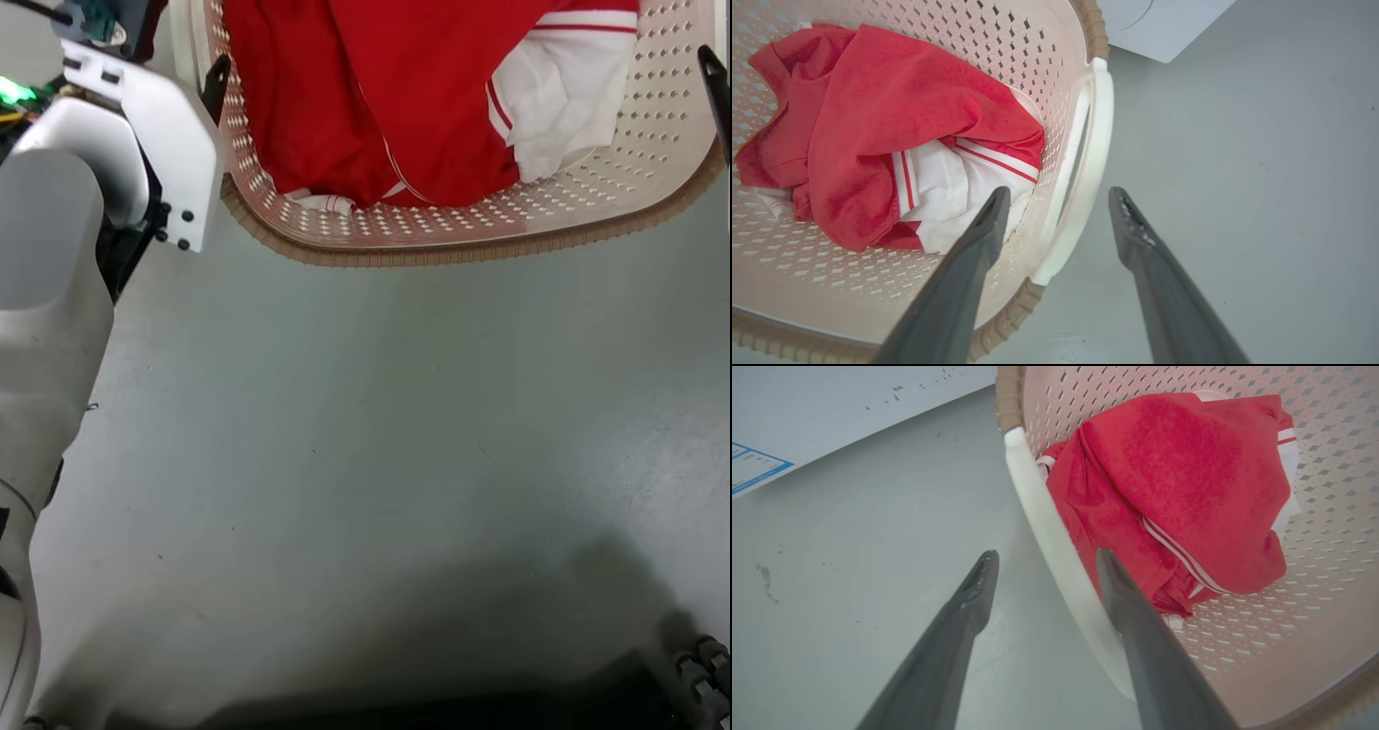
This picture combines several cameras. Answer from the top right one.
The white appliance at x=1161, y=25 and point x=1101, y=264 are 26 centimeters apart.
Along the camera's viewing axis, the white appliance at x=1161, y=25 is 24 centimeters out.
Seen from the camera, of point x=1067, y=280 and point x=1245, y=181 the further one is point x=1245, y=181.
